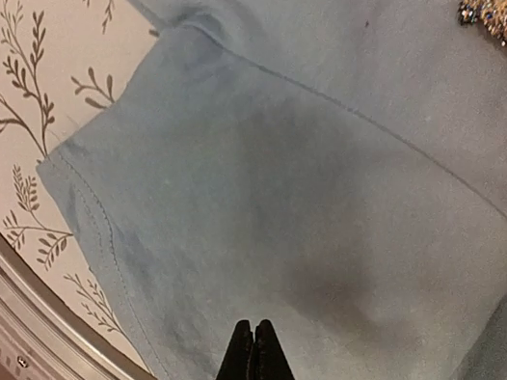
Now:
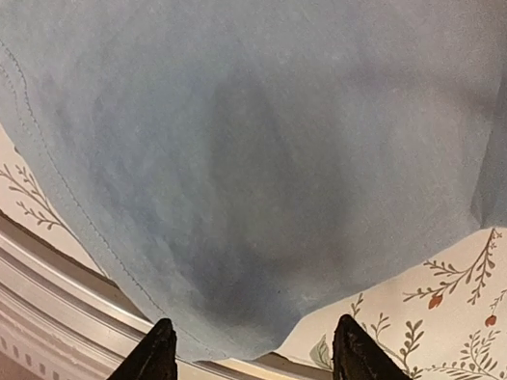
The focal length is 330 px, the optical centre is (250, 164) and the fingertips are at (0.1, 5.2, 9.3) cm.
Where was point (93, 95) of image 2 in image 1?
[176, 267]
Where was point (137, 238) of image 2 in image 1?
[193, 374]
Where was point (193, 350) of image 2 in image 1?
out of view
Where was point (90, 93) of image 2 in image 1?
[173, 265]
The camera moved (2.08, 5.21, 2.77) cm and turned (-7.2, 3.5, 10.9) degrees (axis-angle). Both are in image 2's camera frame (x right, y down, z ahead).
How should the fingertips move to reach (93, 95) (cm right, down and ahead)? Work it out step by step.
In image 1: (176, 267)
Lens distortion: too large to triangulate
Estimated depth ≈ 9.7 cm
Right of the camera ≈ -5.1 cm
Down from the camera ≈ -2.2 cm
Offset = (right, down, depth) - fingertips = (-5.1, -2.2, 9.7) - (0.1, 5.2, 9.3) = (-5.2, -7.4, 0.4) cm
Between the fingers? no
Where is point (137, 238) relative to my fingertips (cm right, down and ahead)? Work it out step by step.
In image 1: (193, 374)
Lens distortion: too large to triangulate
Estimated depth ≈ 11.3 cm
Right of the camera ≈ -4.1 cm
Down from the camera ≈ 2.7 cm
Offset = (right, down, depth) - fingertips = (-4.1, 2.7, 11.3) - (0.1, 5.2, 9.3) = (-4.2, -2.5, 2.0) cm
Between the fingers? no
